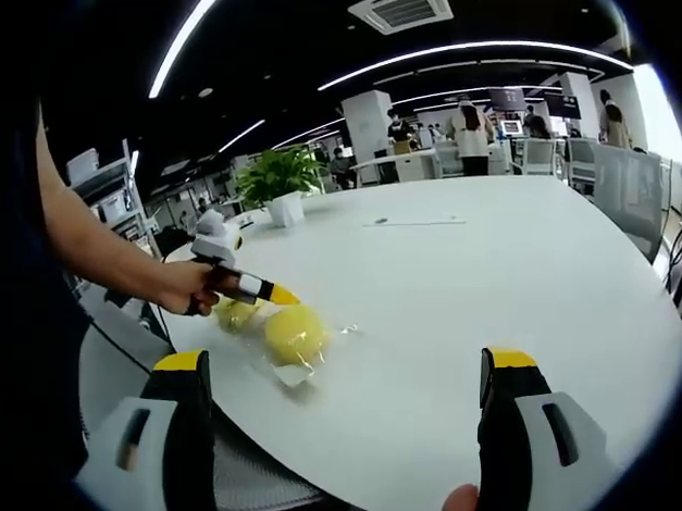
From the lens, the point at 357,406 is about 18.7 cm away.
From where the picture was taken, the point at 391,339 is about 26.0 cm away.
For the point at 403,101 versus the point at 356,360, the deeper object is the point at 403,101.
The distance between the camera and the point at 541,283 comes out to 24.4 cm.
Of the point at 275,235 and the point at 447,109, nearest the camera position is the point at 275,235.
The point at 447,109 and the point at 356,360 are 689.2 cm apart.
